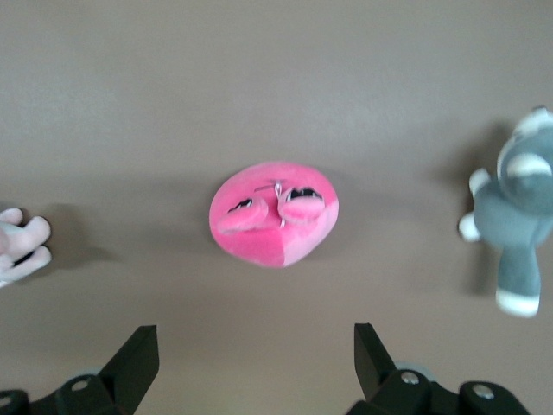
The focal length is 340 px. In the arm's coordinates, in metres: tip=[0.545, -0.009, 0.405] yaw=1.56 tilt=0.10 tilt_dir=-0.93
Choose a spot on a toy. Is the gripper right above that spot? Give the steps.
Toy: pixel (275, 209)
Going straight down, the gripper lands at: (283, 222)
Offset right in the image ≈ -0.010 m
Offset up in the image ≈ 0.016 m
Image right, in the arm's axes = (cos(yaw), sin(yaw)) = (cos(1.56), sin(1.56)) = (0.011, 1.000)
Image up, in the arm's axes = (-sin(yaw), cos(yaw)) = (-1.000, 0.011)
Move = offset right × image right + offset up × image up = -0.010 × (0.011, 1.000) + 0.016 × (-1.000, 0.011) = (-0.016, -0.010) m
Target = tip + move = (0.545, -0.009) + (-0.016, -0.010) = (0.529, -0.019) m
Distance to move = √((-0.016)² + (-0.010)²) = 0.019 m
Lined up (within 0.02 m)? 0.019 < 0.02, so yes
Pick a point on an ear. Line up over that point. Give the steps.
Ear: pixel (248, 213)
Going straight down, the gripper lands at: (283, 222)
Offset right in the image ≈ -0.038 m
Offset up in the image ≈ 0.017 m
Image right, in the arm's axes = (cos(yaw), sin(yaw)) = (cos(1.56), sin(1.56)) = (0.011, 1.000)
Image up, in the arm's axes = (-sin(yaw), cos(yaw)) = (-1.000, 0.011)
Move = offset right × image right + offset up × image up = -0.038 × (0.011, 1.000) + 0.017 × (-1.000, 0.011) = (-0.017, -0.038) m
Target = tip + move = (0.545, -0.009) + (-0.017, -0.038) = (0.528, -0.047) m
Distance to move = √((-0.017)² + (-0.038)²) = 0.042 m
Already lined up (within 0.02 m)? 0.042 ≥ 0.02, so no
